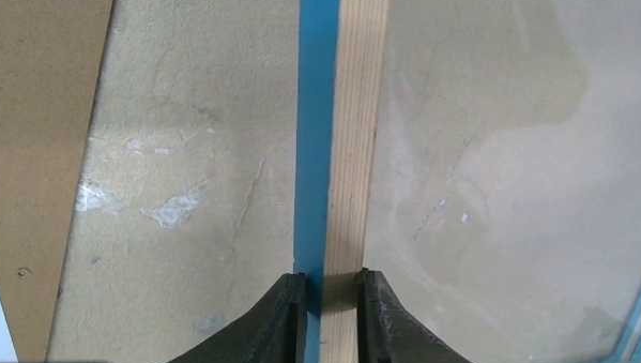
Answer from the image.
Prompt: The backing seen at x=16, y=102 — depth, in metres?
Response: Approximately 0.171 metres.

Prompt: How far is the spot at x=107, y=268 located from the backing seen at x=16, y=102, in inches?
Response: Approximately 3.1 inches.

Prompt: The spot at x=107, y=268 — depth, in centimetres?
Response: Approximately 21.0 centimetres.

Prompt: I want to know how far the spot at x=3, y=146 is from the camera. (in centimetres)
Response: Approximately 17.5 centimetres.

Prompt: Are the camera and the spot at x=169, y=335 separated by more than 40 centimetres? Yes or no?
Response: No.

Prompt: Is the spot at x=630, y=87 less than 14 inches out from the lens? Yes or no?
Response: Yes.

